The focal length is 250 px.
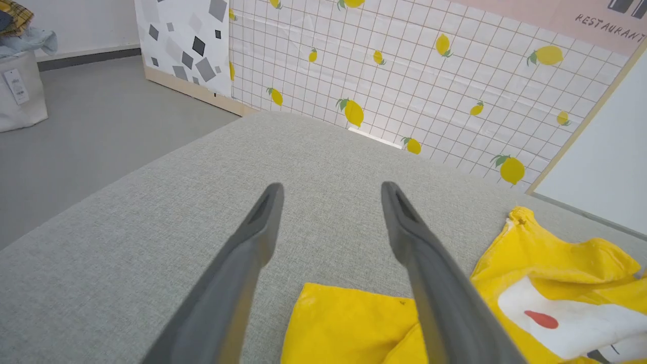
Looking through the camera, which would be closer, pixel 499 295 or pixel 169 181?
pixel 499 295

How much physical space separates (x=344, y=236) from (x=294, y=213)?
57 millimetres

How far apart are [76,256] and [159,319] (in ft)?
0.332

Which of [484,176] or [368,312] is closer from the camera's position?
[368,312]

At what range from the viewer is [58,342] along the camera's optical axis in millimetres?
146

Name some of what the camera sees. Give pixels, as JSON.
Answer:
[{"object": "pale bag", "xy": [20, 86]}]

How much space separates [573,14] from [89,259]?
1051mm

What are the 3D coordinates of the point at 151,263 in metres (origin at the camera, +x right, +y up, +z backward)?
(-0.138, -0.073, -0.195)

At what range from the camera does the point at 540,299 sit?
0.218 meters

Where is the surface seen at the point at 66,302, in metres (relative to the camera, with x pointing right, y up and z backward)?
(-0.183, -0.093, -0.165)

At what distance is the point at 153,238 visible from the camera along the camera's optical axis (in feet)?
0.701

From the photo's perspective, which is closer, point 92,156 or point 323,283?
point 323,283

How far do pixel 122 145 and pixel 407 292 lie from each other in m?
1.062

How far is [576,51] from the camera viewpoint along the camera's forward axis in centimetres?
63.0

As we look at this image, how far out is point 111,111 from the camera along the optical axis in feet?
3.359

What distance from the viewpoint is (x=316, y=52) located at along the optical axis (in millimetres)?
890

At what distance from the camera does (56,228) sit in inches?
8.44

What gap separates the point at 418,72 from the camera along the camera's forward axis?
2.628ft
